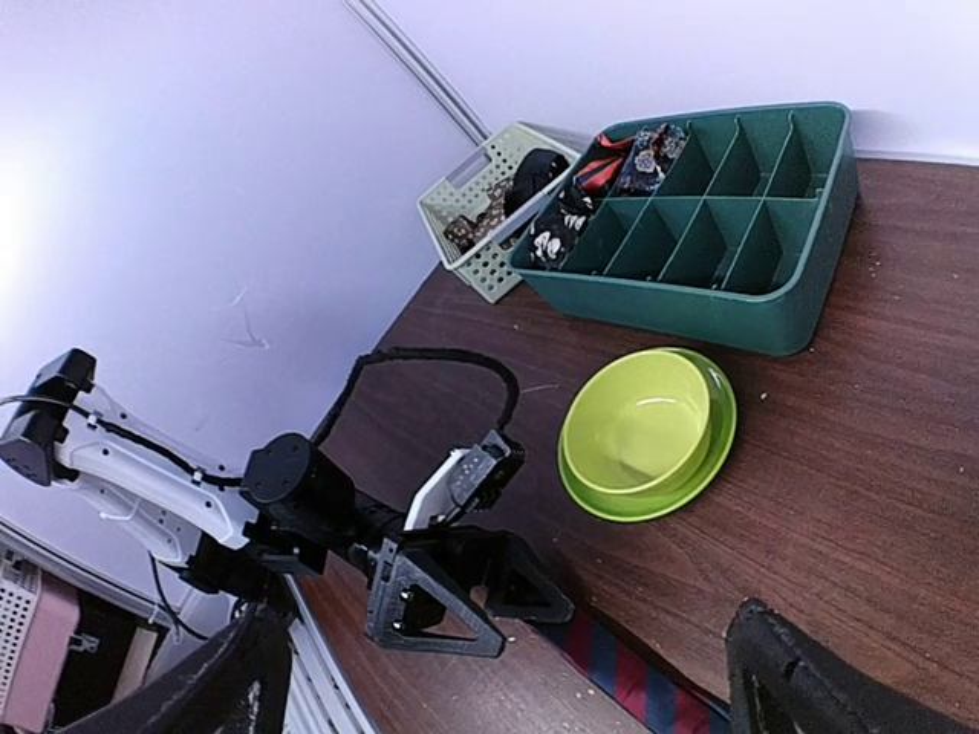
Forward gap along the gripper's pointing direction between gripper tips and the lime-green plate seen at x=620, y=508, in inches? 8.9 in
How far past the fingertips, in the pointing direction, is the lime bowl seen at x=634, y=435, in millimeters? 272 mm
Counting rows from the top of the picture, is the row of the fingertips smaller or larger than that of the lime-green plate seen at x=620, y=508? Larger
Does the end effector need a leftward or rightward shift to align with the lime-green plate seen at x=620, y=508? Right
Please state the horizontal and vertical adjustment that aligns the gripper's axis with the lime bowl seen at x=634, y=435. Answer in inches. Right by 4.0 in and down by 4.7 in
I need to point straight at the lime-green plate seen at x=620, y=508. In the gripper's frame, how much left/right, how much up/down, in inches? Right by 3.4 in and down by 6.1 in
